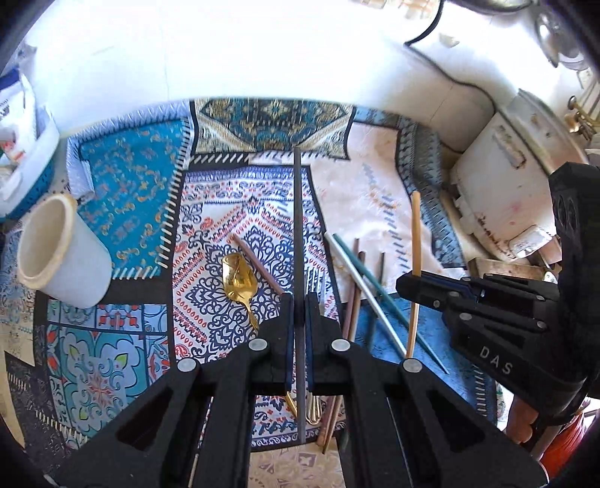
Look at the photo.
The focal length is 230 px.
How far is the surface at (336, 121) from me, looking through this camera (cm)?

32.5cm

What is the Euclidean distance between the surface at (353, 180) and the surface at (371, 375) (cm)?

29.7cm

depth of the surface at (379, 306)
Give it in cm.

24.3cm

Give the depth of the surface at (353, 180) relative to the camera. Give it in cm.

32.3cm

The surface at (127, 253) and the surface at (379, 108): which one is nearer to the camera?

the surface at (127, 253)

